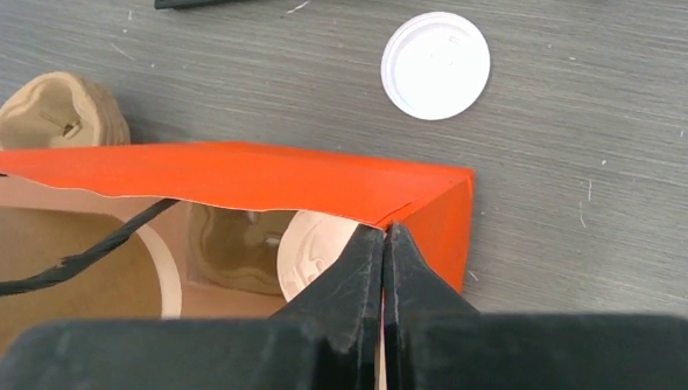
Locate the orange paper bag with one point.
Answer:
(254, 175)

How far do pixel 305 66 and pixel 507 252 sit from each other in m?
0.245

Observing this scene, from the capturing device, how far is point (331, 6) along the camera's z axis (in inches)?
18.56

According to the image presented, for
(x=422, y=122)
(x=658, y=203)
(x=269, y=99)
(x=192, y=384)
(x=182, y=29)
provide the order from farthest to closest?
(x=182, y=29) → (x=269, y=99) → (x=422, y=122) → (x=658, y=203) → (x=192, y=384)

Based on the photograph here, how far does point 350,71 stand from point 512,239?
20.5 centimetres

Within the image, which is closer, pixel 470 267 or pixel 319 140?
pixel 470 267

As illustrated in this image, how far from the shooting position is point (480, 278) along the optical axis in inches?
15.59

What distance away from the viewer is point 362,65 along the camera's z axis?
45.4 cm

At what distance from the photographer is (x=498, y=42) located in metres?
0.419

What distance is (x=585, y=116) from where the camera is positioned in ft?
1.277

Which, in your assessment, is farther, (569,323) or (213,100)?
(213,100)

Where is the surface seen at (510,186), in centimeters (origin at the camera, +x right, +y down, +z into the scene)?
(13.7, -0.7, 39.9)

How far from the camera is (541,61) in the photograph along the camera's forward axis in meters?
0.406

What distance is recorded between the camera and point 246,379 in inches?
1.31

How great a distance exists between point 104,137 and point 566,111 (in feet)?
1.261

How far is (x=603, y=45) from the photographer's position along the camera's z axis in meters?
0.393

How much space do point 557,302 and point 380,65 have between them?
250 mm

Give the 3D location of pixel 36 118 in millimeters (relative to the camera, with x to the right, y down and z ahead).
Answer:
(-273, -69, 472)
